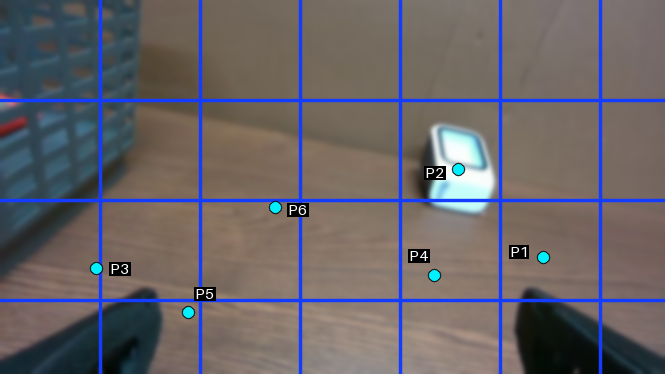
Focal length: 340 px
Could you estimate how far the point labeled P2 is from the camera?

47.8 centimetres

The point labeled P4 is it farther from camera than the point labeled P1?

Nope

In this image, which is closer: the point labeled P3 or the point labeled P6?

The point labeled P3

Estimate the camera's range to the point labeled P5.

27.2 centimetres

